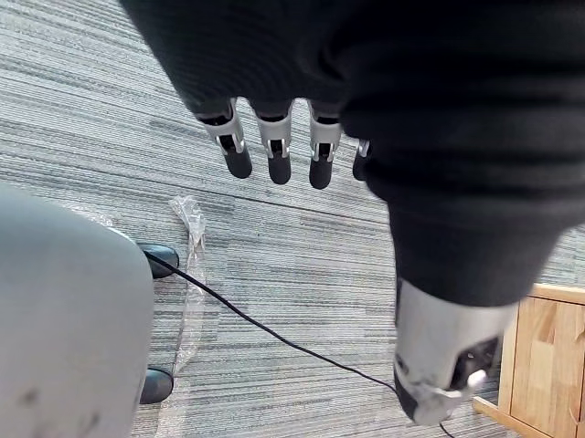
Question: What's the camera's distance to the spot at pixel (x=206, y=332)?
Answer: 57.0 cm.

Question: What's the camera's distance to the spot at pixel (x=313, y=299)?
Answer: 65.9 cm.

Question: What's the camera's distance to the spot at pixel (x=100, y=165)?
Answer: 51.6 cm.

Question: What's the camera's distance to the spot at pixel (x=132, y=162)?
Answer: 53.2 cm.

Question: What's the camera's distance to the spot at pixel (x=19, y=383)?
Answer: 8.7 cm.

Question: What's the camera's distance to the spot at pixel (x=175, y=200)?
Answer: 55.5 cm.

